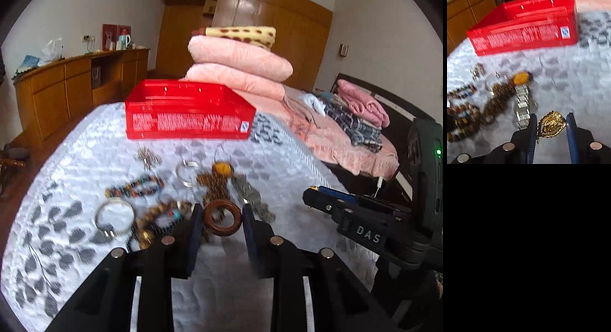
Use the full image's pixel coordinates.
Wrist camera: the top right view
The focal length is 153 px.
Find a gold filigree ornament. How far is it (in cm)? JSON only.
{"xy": [551, 125], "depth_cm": 11.9}
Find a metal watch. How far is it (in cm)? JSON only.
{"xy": [522, 103], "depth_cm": 20.4}
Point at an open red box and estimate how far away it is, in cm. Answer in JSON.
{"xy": [527, 29], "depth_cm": 28.1}
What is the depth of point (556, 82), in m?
0.226
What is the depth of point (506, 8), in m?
0.471
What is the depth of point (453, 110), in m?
0.207
